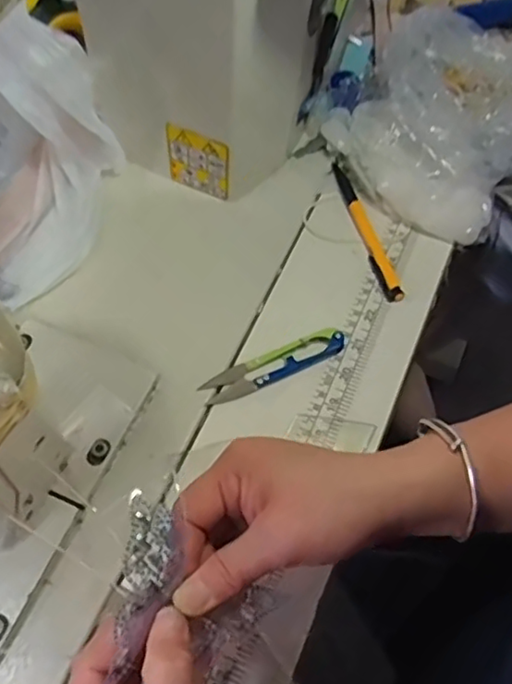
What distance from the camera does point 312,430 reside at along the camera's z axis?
1.400 feet

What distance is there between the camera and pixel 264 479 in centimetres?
30.2

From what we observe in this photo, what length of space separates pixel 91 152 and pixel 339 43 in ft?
0.827

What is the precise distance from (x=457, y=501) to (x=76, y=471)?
0.752ft

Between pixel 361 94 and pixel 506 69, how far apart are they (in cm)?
12.3

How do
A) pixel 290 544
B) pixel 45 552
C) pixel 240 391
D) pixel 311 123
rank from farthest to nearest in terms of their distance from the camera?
pixel 311 123 → pixel 240 391 → pixel 45 552 → pixel 290 544

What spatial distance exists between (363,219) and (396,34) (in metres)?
0.129

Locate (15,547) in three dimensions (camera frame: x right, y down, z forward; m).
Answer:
(-0.141, 0.121, 0.386)

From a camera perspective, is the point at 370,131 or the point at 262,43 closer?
the point at 262,43

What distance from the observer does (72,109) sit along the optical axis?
437mm

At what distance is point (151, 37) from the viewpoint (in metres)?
0.418

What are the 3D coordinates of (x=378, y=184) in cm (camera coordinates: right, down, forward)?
(9.5, -12.1, 50.5)

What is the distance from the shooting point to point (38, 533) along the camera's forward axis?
1.284ft

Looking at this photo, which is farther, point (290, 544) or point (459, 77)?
point (459, 77)

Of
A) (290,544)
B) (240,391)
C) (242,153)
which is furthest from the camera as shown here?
(242,153)

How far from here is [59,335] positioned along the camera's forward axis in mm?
456

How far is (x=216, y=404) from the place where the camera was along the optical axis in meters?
0.439

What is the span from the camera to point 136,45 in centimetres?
42.8

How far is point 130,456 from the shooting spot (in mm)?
419

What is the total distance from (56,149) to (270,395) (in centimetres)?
25.6

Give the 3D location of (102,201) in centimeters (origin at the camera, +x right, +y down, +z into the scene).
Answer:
(-11.7, -10.7, 50.9)

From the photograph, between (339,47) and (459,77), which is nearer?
(459,77)

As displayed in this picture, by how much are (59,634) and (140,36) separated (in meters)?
0.365
